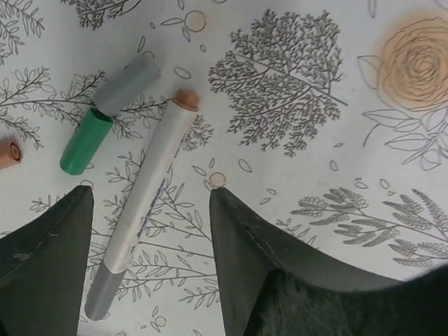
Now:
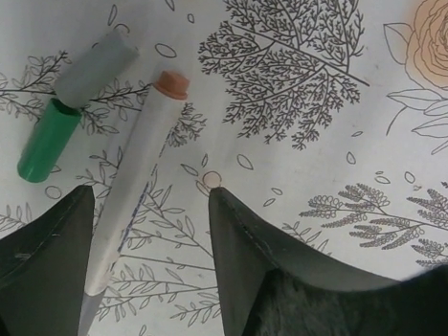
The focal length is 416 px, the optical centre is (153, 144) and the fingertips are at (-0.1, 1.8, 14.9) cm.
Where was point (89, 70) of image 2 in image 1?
[121, 86]
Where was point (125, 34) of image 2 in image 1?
[151, 59]
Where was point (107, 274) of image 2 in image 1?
[128, 256]
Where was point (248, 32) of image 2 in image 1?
[248, 59]
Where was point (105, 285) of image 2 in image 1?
[125, 267]
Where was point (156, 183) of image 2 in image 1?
[171, 180]
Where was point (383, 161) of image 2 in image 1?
[361, 169]
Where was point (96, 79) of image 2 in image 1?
[126, 93]
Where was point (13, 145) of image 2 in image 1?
[57, 145]
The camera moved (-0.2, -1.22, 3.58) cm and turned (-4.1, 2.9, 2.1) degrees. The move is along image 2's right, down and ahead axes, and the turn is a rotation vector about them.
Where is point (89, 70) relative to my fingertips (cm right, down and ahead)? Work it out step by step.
Match in image 1: (121, 86)
Lens distortion: small, but there's too little parallax to triangulate reliably
Depth ≈ 13.8 cm
Right of the camera = (x - centre x) * depth / focal length = (89 - 153) * 13.8 / 416 = -2.1 cm
Down from the camera = (y - centre y) * depth / focal length = (70 - 144) * 13.8 / 416 = -2.5 cm
Offset = (right, down, depth) - fingertips = (-2.1, -2.5, 13.8) - (-0.1, 1.8, 14.9) = (-2.0, -4.3, -1.1) cm
Between the fingers? no
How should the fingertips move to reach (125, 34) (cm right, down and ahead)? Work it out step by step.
Match in image 1: (151, 59)
Lens distortion: small
With the camera's turn undone = (151, 59) rotated by (4.1, -2.9, -2.1) degrees = (126, 28)
Disparity in y = 28 - 34 = -6 px, too small to triangulate
Depth ≈ 14.3 cm
Right of the camera = (x - centre x) * depth / focal length = (125 - 153) * 14.3 / 416 = -1.0 cm
Down from the camera = (y - centre y) * depth / focal length = (34 - 144) * 14.3 / 416 = -3.8 cm
Offset = (right, down, depth) - fingertips = (-1.0, -3.8, 14.3) - (-0.1, 1.8, 14.9) = (-0.9, -5.6, -0.6) cm
Between the fingers? no
